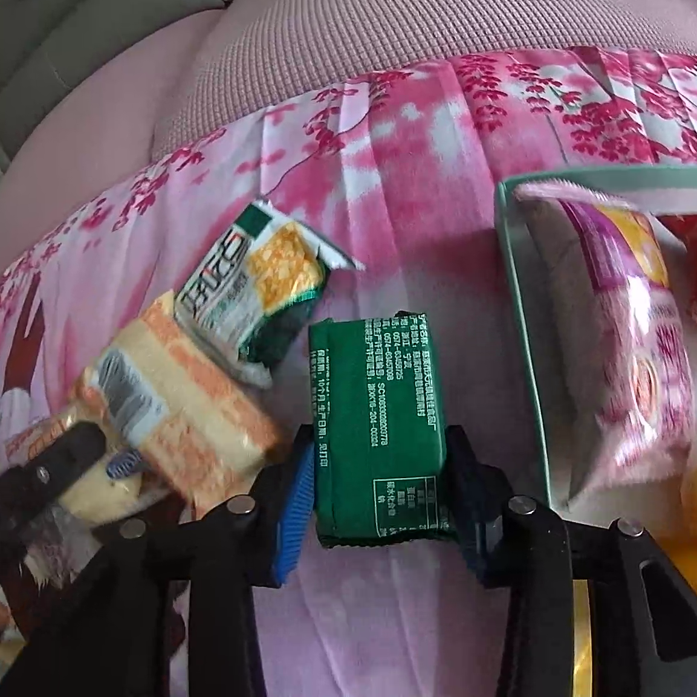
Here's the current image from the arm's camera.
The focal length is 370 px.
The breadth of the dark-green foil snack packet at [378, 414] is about 38 mm.
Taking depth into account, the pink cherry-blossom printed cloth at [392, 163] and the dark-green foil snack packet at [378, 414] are 124 mm apart.
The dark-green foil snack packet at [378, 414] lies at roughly 107 mm from the camera.
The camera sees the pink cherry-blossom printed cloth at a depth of 169 mm.
